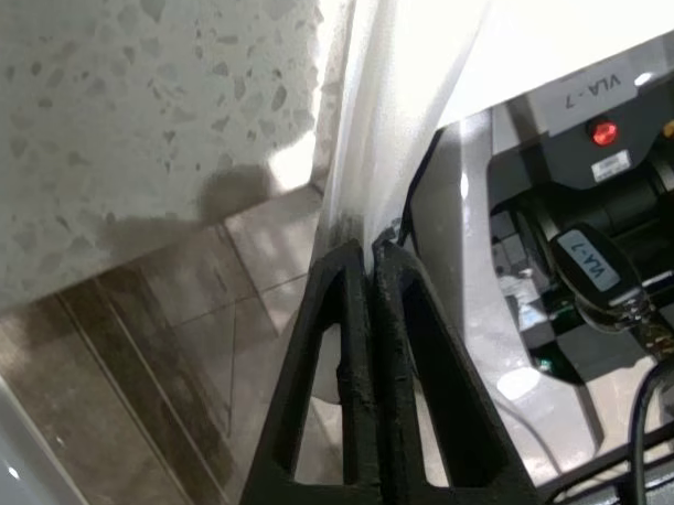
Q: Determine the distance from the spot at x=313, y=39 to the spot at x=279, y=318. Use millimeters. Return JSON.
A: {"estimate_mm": 929}
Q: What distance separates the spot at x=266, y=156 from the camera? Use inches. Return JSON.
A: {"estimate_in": 5.7}
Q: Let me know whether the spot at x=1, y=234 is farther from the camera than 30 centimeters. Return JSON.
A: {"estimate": false}
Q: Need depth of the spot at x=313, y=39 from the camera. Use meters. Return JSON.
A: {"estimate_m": 0.138}
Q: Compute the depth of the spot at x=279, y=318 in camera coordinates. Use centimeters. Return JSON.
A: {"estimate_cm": 105.3}
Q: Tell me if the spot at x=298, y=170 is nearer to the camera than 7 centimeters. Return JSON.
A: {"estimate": false}
